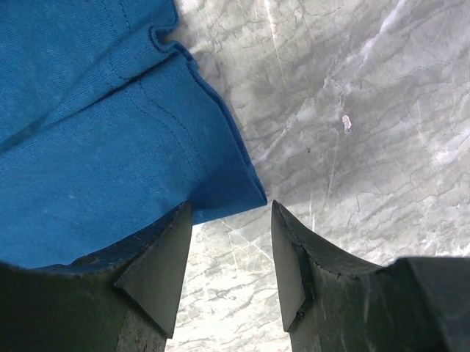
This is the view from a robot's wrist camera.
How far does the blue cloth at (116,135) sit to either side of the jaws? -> Maybe 5.2 centimetres to the left.
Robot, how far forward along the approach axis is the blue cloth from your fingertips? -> 1.7 centimetres.
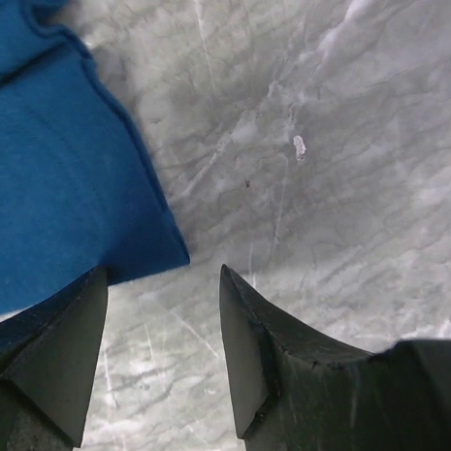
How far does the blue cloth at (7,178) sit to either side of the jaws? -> Maybe 5.4 centimetres to the left.
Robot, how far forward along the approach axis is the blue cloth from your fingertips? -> 1.8 centimetres.
